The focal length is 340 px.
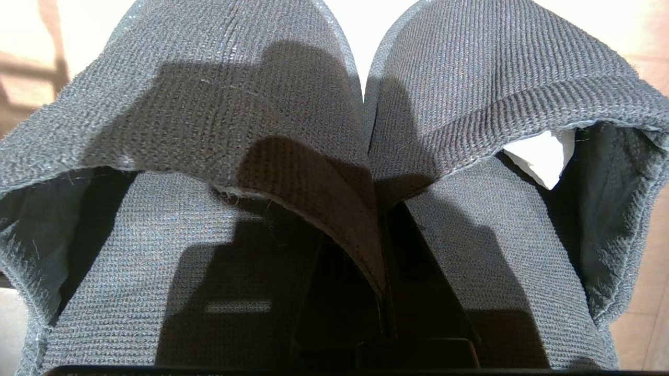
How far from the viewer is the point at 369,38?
458mm

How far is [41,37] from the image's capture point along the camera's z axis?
1.486 feet

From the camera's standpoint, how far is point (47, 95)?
0.47 metres

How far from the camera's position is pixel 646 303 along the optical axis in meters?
0.55

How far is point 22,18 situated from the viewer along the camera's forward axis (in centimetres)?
44.8
